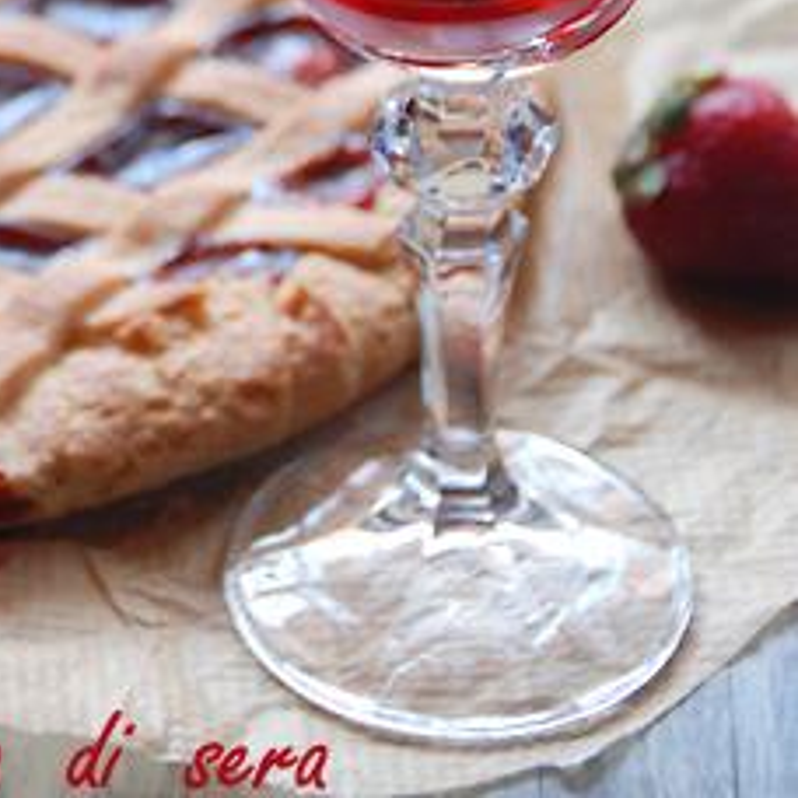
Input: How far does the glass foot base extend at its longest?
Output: Approximately 0.065 meters.
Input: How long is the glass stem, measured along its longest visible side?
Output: Approximately 0.060 meters.
